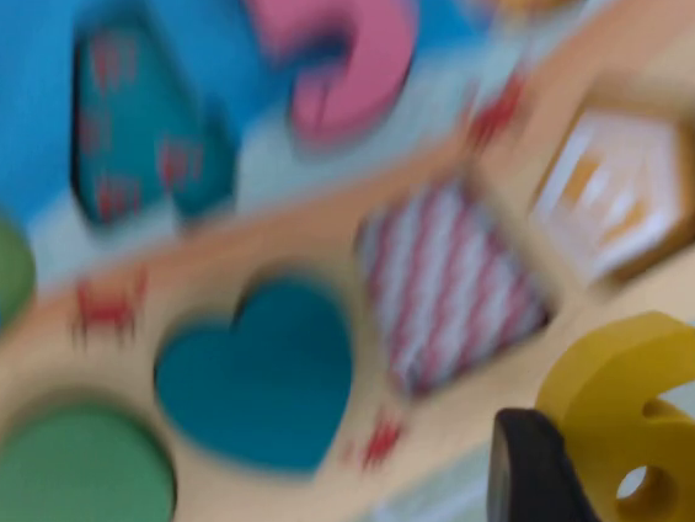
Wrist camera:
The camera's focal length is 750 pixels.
(1) Looking at this photo, what's the depth of the teal heart located at column 258, row 376?
a. 3.2 inches b. 12.2 inches c. 6.2 inches
Solution: c
(2) Which one is deeper in the image, the green circle located at column 74, row 486 or the spot at pixel column 506, row 456?
a. the spot at pixel column 506, row 456 b. the green circle located at column 74, row 486
Solution: b
(3) Would you say the spot at pixel column 624, row 372 lies more than 2 inches from where the camera is?
a. Yes b. No
Solution: a
(4) What's the distance to the spot at pixel column 338, row 510 from the camera position?
a. 6.6 inches b. 9.7 inches
Solution: a
